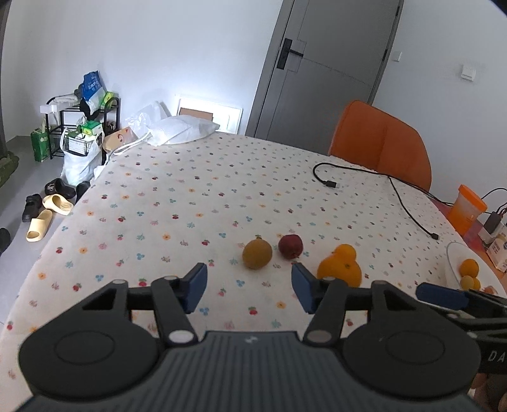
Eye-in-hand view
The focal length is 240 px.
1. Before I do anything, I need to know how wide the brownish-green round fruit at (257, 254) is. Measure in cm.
About 2.8 cm.
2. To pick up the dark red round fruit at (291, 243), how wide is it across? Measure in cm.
About 2.4 cm.
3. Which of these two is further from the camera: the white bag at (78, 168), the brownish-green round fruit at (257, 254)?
The white bag.
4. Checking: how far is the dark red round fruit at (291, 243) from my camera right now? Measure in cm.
About 22.0 cm.
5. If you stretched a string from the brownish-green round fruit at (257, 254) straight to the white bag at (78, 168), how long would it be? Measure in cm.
About 154.4 cm.
